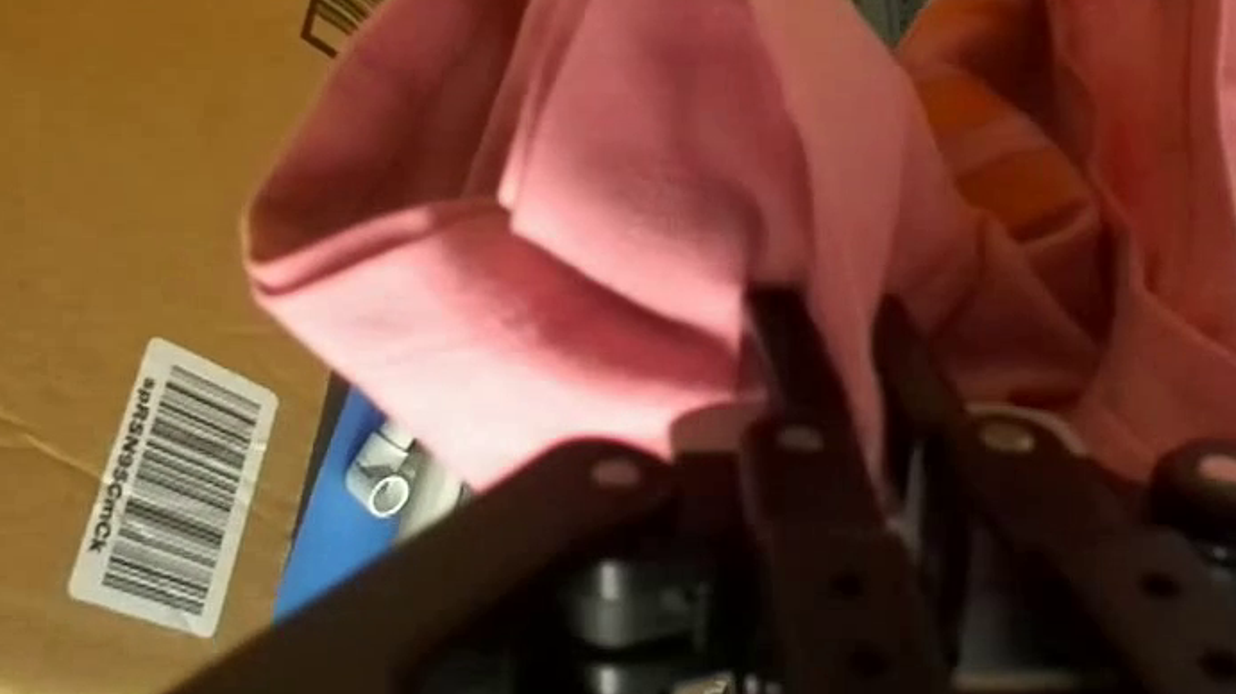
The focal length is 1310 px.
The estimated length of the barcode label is 7.6 cm.
